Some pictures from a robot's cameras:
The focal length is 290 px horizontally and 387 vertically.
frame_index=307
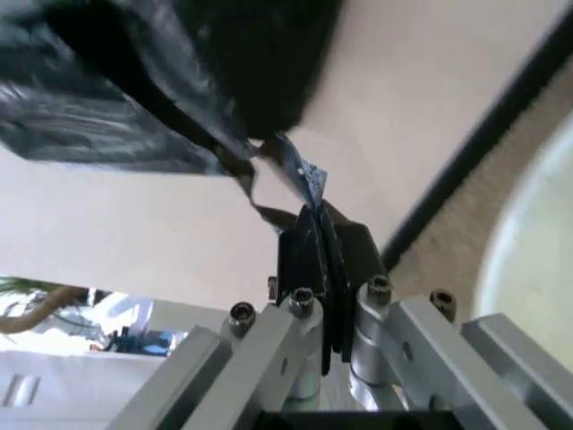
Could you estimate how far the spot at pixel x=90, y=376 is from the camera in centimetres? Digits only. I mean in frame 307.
105.3
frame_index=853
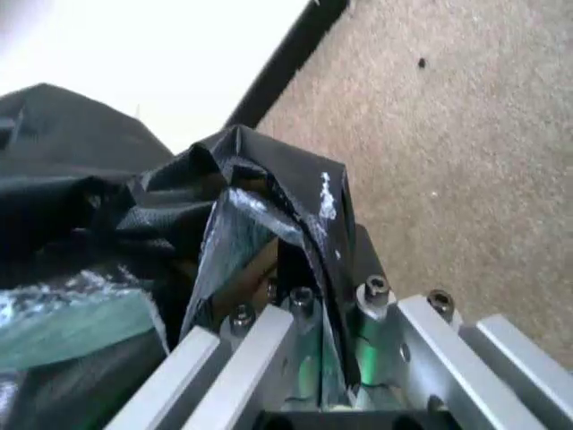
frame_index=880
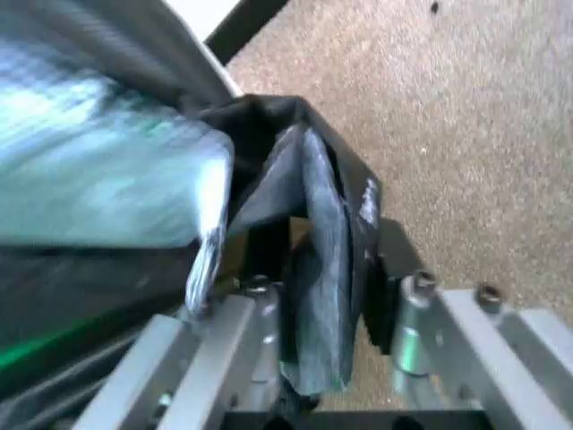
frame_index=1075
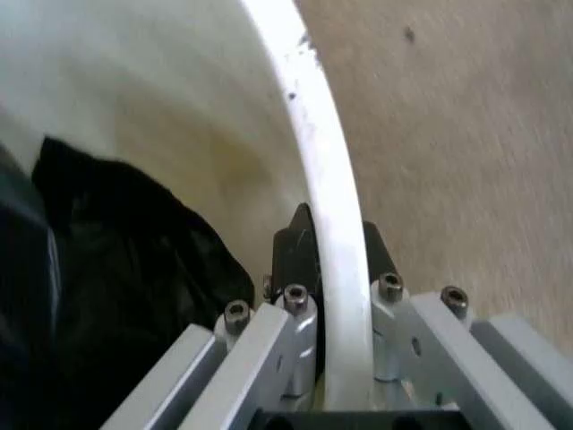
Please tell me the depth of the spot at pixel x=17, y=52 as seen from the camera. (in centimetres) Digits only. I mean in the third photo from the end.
43.0
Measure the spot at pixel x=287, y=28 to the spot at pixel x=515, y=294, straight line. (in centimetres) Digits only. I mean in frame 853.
40.9
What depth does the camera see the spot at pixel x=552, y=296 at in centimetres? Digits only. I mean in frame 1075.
32.2
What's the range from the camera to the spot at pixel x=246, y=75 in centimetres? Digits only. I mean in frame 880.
51.2
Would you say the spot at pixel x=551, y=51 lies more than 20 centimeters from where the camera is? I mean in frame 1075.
yep
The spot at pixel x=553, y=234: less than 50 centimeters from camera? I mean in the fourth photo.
yep
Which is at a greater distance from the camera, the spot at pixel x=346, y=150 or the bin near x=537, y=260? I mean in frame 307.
spot at pixel x=346, y=150
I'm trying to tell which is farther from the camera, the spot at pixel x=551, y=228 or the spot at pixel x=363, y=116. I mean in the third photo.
spot at pixel x=363, y=116
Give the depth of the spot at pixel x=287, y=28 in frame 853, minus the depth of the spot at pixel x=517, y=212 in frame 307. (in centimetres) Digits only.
28.1
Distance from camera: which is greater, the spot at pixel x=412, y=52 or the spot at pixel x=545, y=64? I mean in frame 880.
spot at pixel x=412, y=52
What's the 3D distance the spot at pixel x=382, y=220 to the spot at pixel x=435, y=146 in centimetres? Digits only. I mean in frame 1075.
9.4
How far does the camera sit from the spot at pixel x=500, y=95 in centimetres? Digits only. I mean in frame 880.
25.0
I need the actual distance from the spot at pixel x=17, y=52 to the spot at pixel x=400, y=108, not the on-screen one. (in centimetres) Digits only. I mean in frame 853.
54.9
